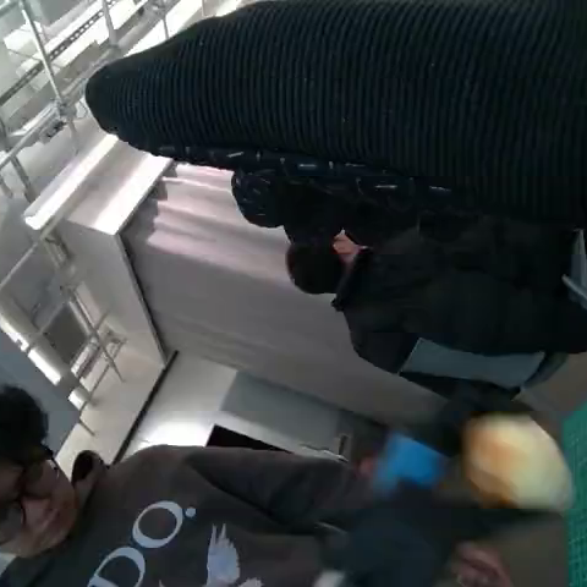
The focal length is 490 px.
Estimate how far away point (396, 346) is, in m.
1.341
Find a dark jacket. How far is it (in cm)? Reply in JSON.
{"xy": [483, 292], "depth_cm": 111.3}
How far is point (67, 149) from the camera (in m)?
2.987
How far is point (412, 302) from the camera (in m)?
1.218
